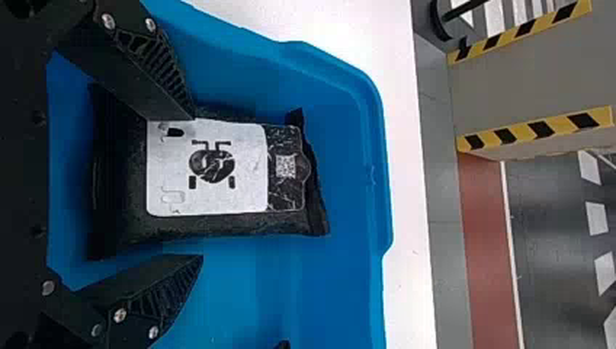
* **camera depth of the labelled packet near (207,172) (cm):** 17.7
